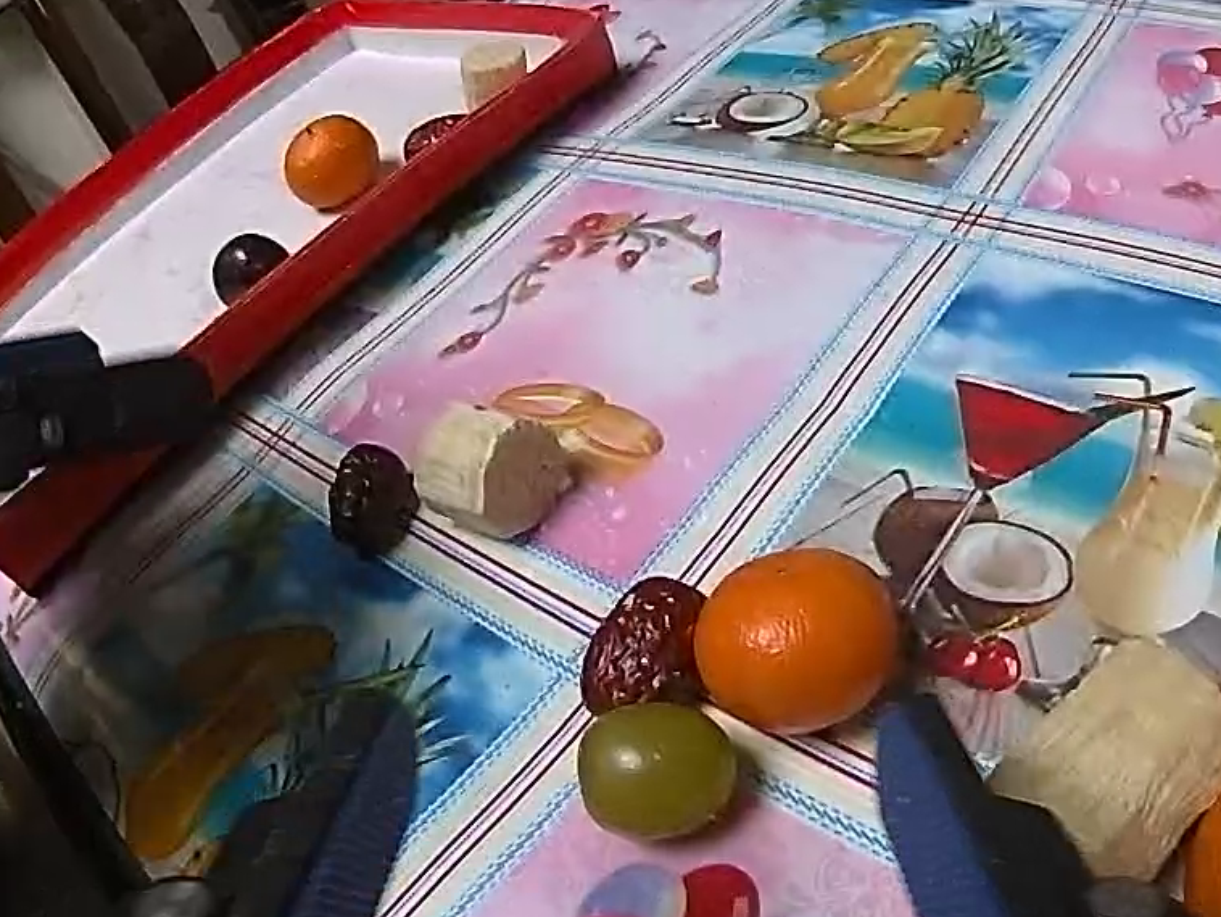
What is the 3D position of the green grape relative to the camera, given as x, y, z in mm with axes x forward, y left, z up?
[154, -3, -50]

Where is the red date located with respect to the camera? Answer as x, y, z in mm, with axes x forward, y left, z up.
[175, 0, -33]

